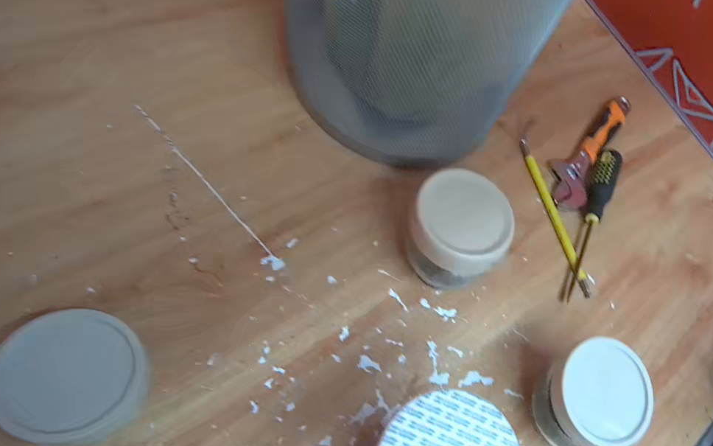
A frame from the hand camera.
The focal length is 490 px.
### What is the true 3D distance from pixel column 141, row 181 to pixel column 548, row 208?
14.2 in

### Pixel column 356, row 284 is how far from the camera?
16.9 in

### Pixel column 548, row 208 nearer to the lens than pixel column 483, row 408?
No

